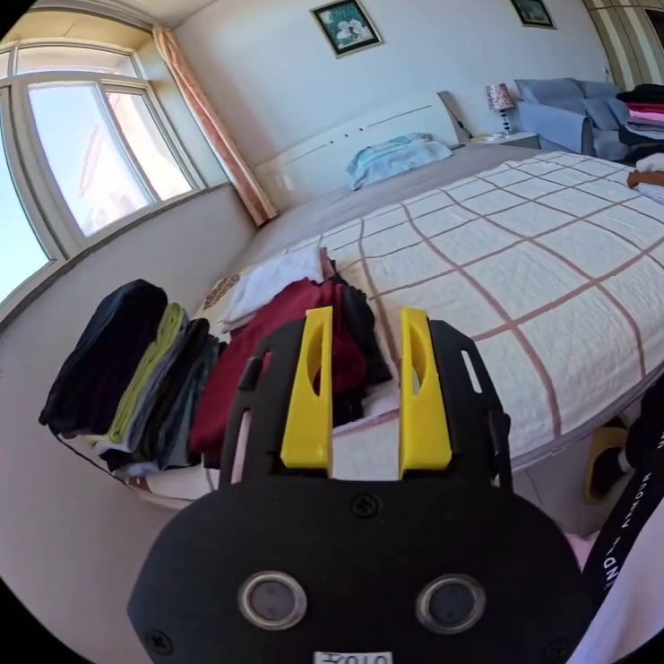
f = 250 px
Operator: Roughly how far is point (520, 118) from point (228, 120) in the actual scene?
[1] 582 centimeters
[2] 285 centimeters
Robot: 2
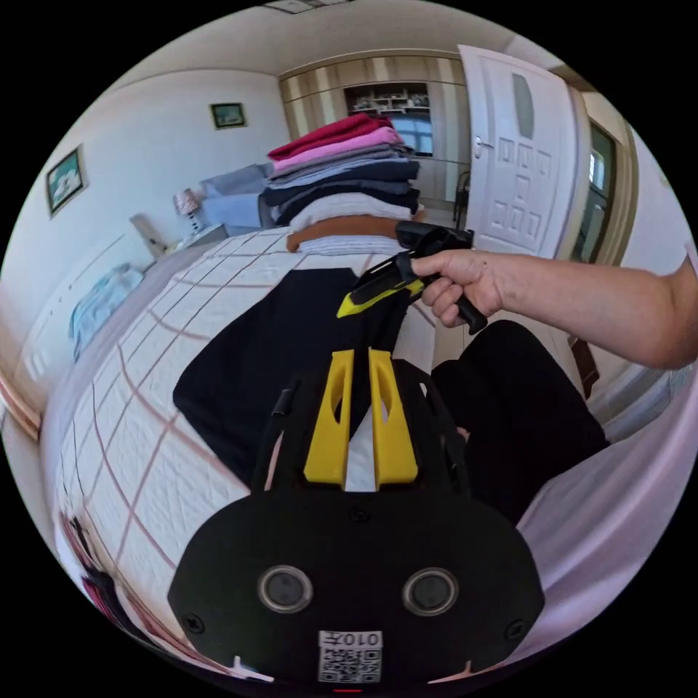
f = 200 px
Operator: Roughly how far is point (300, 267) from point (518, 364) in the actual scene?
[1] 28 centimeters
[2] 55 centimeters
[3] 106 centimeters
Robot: 2
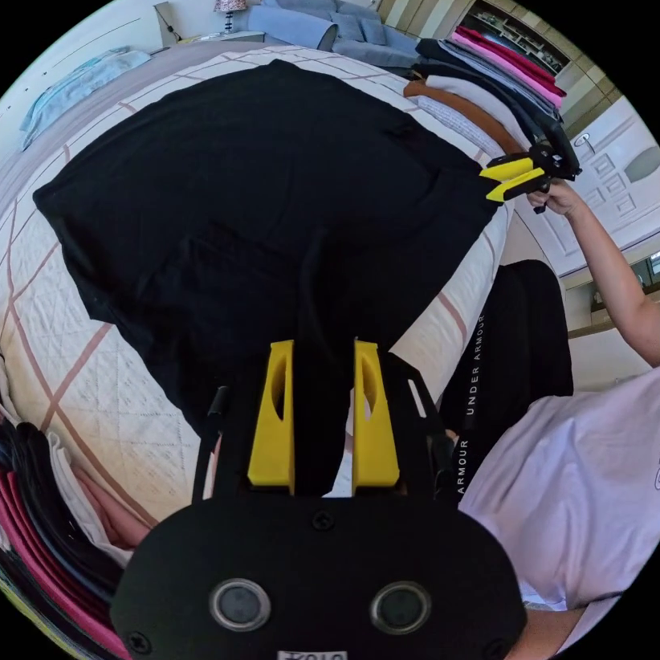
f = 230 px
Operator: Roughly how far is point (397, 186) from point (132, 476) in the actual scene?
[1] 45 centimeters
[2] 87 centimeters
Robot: 1
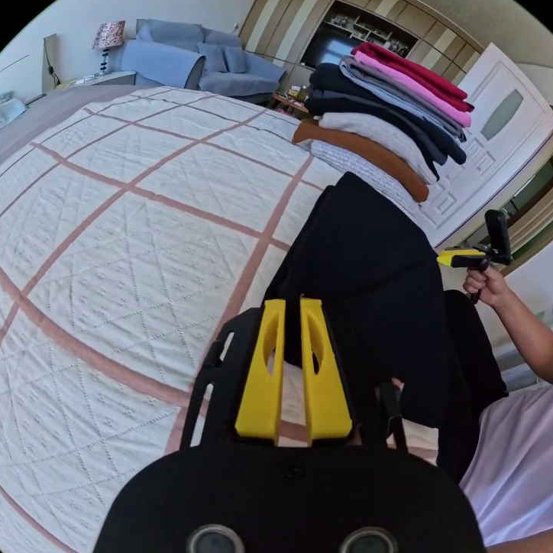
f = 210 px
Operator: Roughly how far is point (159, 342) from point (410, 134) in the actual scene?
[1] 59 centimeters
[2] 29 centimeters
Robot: 1
